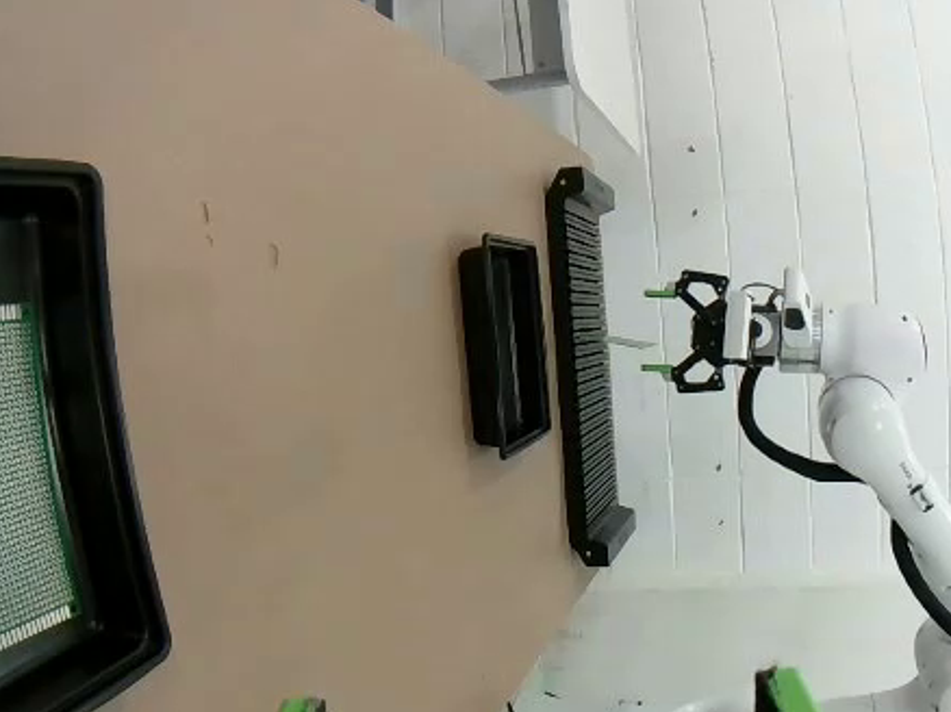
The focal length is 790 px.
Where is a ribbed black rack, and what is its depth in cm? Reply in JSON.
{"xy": [576, 198], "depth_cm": 88.7}
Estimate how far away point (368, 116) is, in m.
0.48
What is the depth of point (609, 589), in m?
2.21
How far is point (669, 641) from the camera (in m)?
2.18
